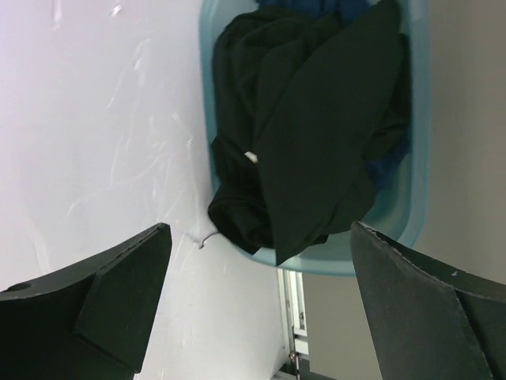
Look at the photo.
Query: The cloth at (304, 85) stays put; if you carried the blue bin at (398, 213) there, would you move it right or left across the image?
A: right
B: left
Result: B
Query: Measured from the blue bin at (398, 213), is the cloth at (304, 85) up or down in the camera frame?
A: down
B: up
Result: B
